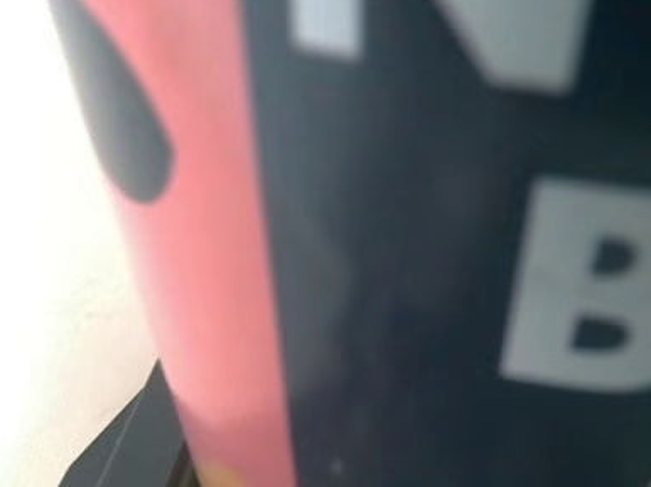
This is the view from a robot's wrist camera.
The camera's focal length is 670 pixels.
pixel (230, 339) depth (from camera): 0.067 m
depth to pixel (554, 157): 0.046 m
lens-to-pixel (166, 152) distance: 0.060 m
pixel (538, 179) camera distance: 0.047 m
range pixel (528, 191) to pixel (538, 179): 0.001 m
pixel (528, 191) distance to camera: 0.048 m
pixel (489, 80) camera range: 0.046 m
